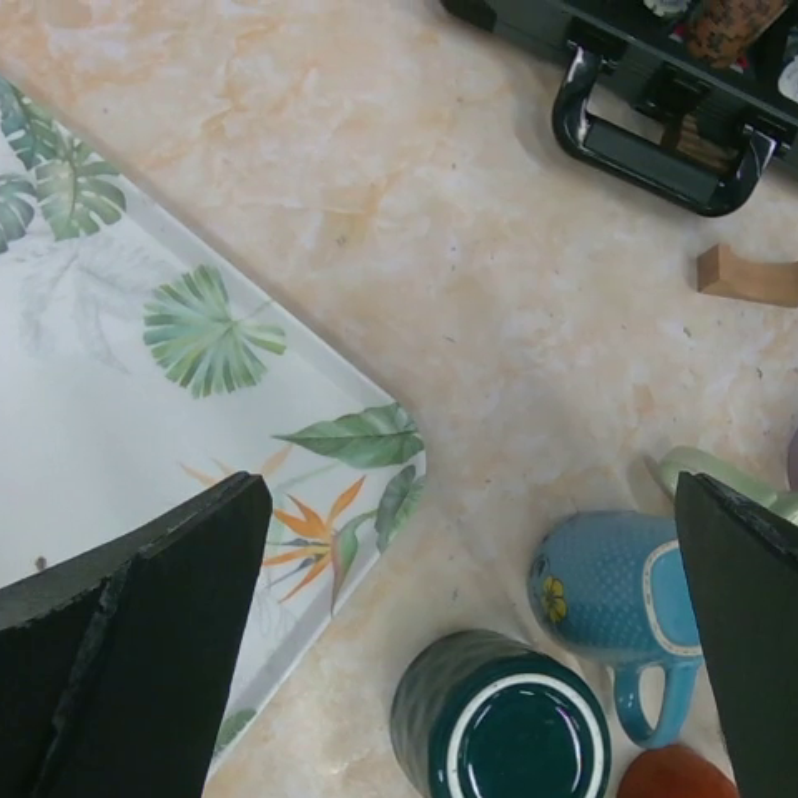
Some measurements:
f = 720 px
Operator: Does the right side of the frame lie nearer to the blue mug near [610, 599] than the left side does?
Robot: yes
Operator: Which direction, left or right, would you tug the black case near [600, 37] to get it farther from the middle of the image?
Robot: right
